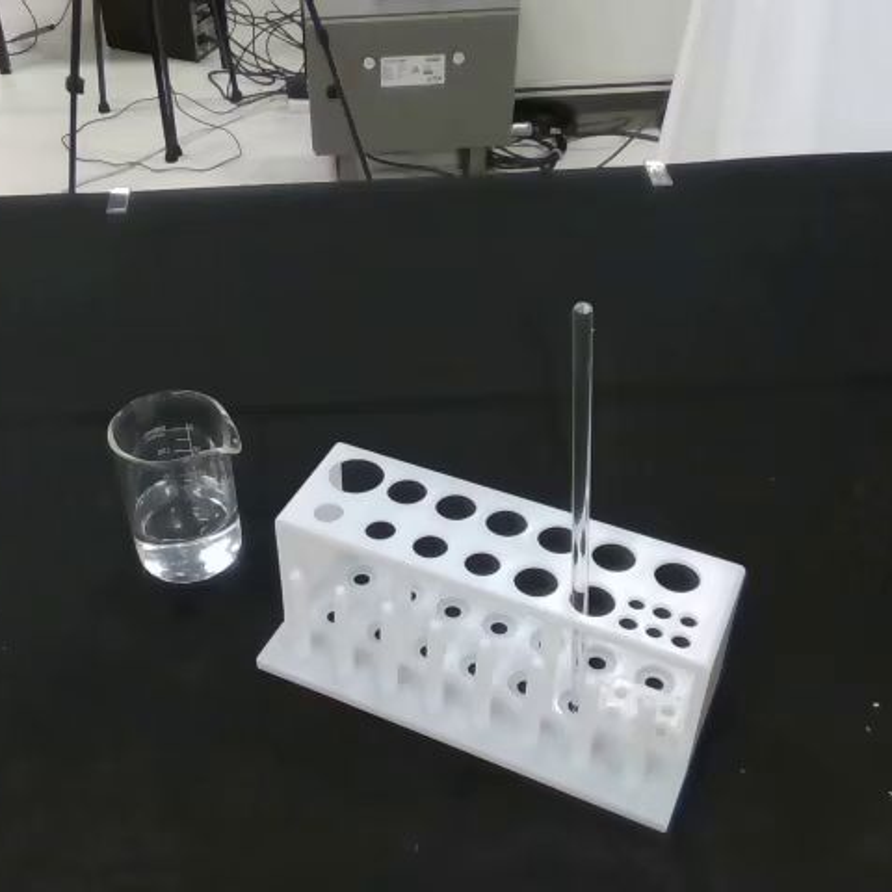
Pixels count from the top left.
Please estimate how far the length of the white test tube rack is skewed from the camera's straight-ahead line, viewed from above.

66 deg

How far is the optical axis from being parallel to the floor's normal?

50 deg

